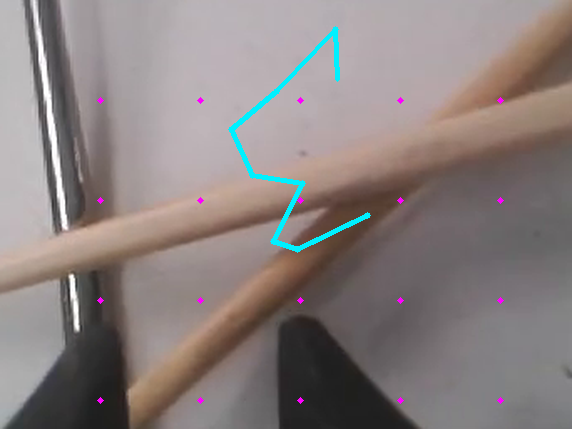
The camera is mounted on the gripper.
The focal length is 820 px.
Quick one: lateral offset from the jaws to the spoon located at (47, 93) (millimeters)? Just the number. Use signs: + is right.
-23
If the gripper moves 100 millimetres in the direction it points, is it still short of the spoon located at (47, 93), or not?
Nope.
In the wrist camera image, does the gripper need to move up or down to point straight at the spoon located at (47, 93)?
up
